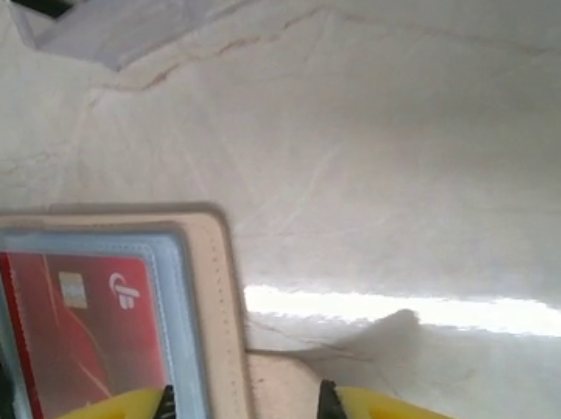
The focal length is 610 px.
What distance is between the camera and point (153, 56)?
0.15 m

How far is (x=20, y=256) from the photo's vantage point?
17.8 centimetres

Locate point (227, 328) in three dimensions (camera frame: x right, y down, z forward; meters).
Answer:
(-0.015, 0.032, 0.167)

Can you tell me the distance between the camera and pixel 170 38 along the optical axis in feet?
0.49

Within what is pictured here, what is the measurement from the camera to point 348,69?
0.448 feet

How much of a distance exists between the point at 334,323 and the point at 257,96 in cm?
6.0

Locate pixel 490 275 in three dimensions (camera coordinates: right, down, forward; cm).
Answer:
(4.6, 1.5, 14.0)

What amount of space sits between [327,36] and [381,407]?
0.08 m

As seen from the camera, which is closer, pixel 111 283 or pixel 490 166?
pixel 490 166

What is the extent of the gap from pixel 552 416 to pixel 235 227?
0.09 m

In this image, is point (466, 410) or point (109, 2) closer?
point (109, 2)

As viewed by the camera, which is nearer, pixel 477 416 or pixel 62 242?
pixel 477 416

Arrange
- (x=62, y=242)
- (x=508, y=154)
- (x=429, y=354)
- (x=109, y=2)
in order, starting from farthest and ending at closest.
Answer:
(x=62, y=242) > (x=429, y=354) > (x=508, y=154) > (x=109, y=2)

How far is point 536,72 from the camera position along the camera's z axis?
0.12 meters

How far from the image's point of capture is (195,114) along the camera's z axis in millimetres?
153

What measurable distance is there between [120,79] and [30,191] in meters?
0.05

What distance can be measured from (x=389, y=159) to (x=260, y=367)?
70mm

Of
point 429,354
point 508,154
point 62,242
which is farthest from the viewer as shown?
point 62,242

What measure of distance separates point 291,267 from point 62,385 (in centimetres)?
8.6

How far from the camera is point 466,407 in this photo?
151 millimetres

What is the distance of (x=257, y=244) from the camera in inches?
6.24

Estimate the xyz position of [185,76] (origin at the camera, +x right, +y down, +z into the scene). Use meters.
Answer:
(-0.024, -0.033, 0.151)

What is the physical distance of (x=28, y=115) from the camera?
0.566 feet
